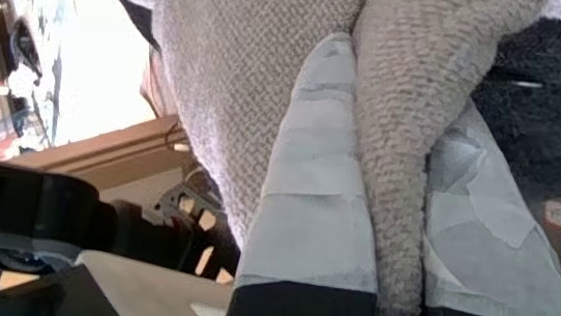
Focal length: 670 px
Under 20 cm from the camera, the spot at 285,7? Yes
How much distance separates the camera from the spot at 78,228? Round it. It's 59 cm away.
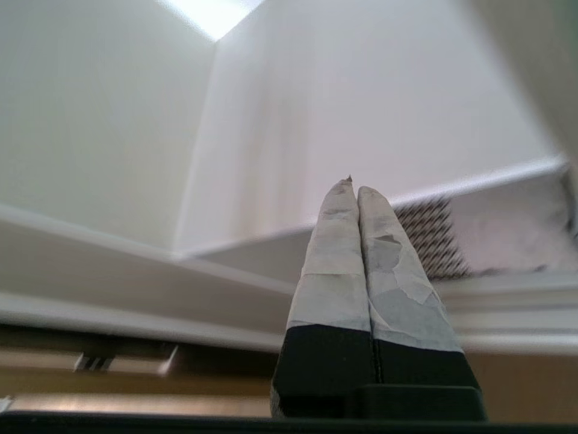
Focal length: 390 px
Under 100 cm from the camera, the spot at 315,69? Yes
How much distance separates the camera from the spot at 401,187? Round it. It's 36 cm away.
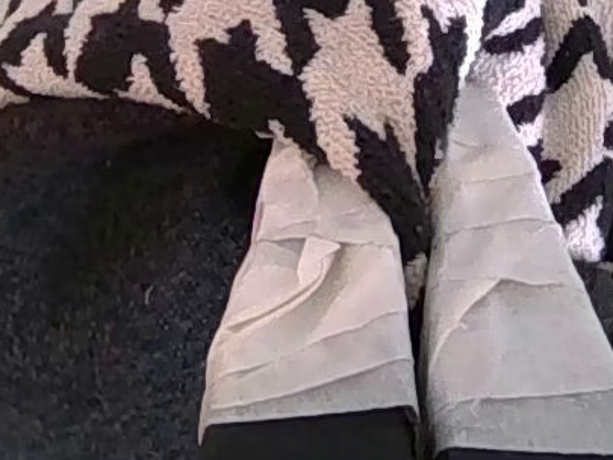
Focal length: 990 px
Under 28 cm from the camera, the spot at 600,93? Yes
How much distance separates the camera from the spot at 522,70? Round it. It's 12 cm away.
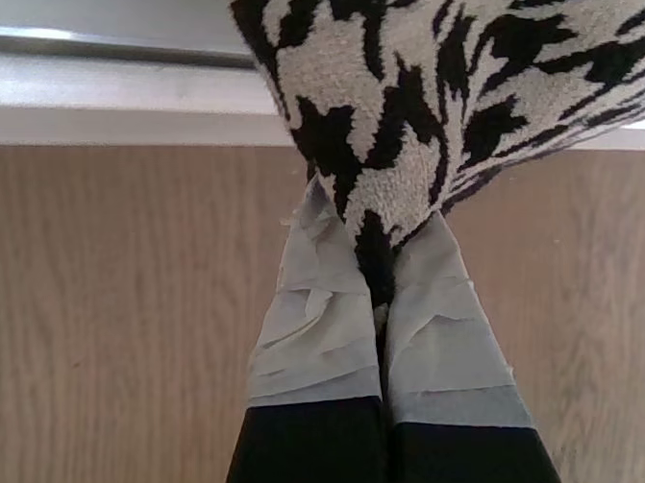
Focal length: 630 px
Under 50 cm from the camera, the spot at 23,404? Yes
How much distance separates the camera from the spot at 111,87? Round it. It's 22 cm away.
